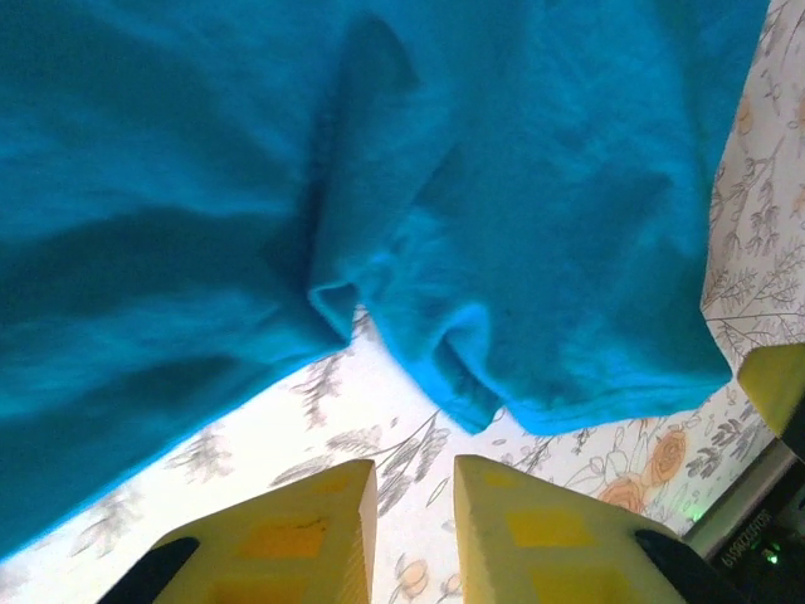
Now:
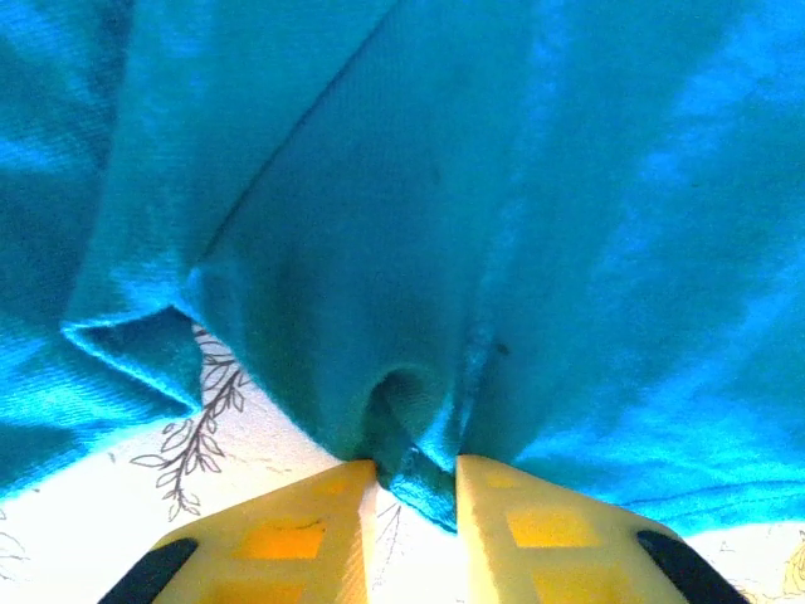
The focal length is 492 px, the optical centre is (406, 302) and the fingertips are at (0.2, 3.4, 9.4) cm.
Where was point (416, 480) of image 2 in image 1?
[463, 397]
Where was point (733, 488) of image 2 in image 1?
[618, 392]
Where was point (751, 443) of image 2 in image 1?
[626, 361]
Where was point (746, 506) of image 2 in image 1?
[625, 404]
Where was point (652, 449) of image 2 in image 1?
[575, 368]
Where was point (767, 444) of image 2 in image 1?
[635, 361]
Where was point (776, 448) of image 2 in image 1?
[639, 364]
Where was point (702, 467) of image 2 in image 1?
[602, 378]
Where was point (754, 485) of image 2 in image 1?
[628, 389]
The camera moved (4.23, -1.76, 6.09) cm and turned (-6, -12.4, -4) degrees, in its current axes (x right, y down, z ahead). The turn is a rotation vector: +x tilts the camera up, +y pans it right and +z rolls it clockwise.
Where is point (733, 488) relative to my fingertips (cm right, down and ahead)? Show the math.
Same point in image 1: (618, 392)
Lens distortion: small
With the camera's turn undone = (618, 392) rotated by (6, 12.4, 4) degrees = (748, 368)
Shift in y = 368 - 488 = -120 px
Pixels from centre = 368 - 302 = 66 px
Depth = (focal length * move down - pixels from centre * move ahead) / shift = (492 * (-1.76) - 66 * 6.09) / (-120) = (-865.92 - 401.94) / (-120) = -1267.86 / (-120) = 10.6 cm
Right of the camera ≈ 7.2 cm
Down from the camera ≈ 4.1 cm
Offset = (right, down, depth) - fingertips = (7.2, 4.1, 10.6) - (0.2, 3.4, 9.4) = (7.0, 0.7, 1.2) cm
Is that point where the fingertips would close? no
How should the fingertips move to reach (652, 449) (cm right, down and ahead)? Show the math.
Same point in image 1: (575, 368)
Lens distortion: small
With the camera's turn undone = (575, 368) rotated by (6, 12.4, 4) degrees = (699, 337)
Shift in y = 337 - 449 = -112 px
Pixels from centre = 337 - 302 = 35 px
Depth = (focal length * move down - pixels from centre * move ahead) / shift = (492 * (-1.76) - 35 * 6.09) / (-112) = (-865.92 - 213.15) / (-112) = -1079.07 / (-112) = 9.6 cm
Right of the camera = (x - centre x) * depth / focal length = (652 - 406) * 9.6 / 492 = 4.8 cm
Down from the camera = (y - centre y) * depth / focal length = (449 - 302) * 9.6 / 492 = 2.9 cm
Offset = (right, down, depth) - fingertips = (4.8, 2.9, 9.6) - (0.2, 3.4, 9.4) = (4.6, -0.5, 0.2) cm
Is that point where the fingertips would close? maybe
